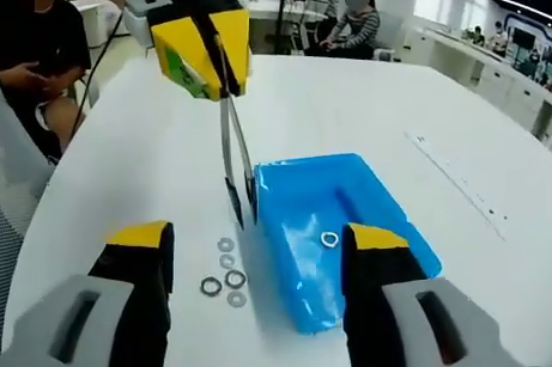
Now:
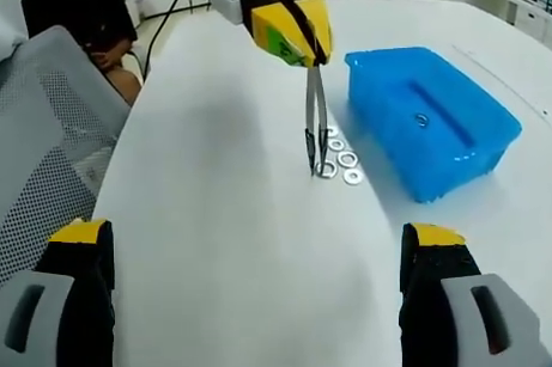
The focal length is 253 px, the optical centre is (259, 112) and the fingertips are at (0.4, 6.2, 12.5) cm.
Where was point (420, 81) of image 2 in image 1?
[345, 188]
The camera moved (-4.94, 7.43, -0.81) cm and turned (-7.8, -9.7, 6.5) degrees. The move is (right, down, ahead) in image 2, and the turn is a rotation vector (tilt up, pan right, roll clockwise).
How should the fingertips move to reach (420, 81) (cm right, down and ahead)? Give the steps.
Same point in image 1: (345, 188)
Lens distortion: too large to triangulate
Depth by eye ≈ 26.8 cm
Right of the camera ≈ 20.0 cm
Down from the camera ≈ -3.8 cm
From the fingertips = (right, down, depth) − fingertips = (20.0, -3.8, 26.8) − (0.4, 6.2, 12.5) = (19.6, -10.0, 14.3) cm
Between the fingers? no
